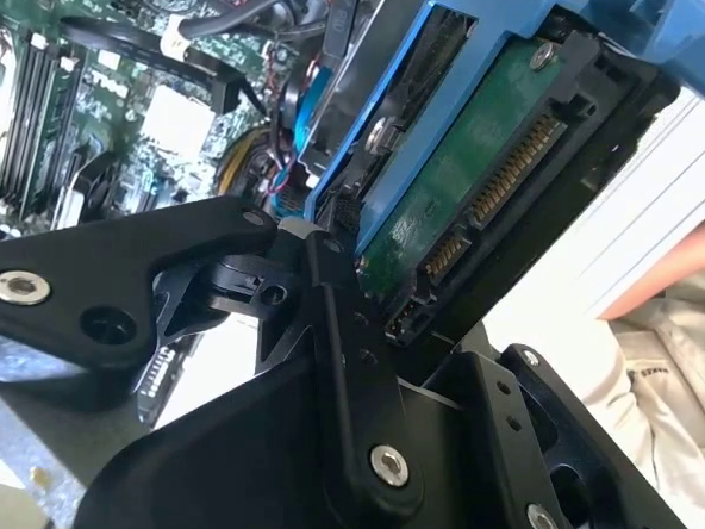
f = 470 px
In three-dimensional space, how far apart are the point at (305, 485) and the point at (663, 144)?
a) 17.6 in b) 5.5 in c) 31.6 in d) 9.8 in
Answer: a) 17.6 in
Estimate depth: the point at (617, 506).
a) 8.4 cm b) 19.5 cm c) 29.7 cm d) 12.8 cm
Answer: a) 8.4 cm
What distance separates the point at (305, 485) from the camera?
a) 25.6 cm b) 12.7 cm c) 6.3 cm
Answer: c) 6.3 cm
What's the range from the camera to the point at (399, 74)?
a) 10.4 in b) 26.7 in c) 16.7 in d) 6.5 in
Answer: d) 6.5 in
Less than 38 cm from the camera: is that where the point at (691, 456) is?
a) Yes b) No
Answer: b) No
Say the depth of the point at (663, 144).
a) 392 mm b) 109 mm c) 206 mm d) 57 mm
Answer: a) 392 mm
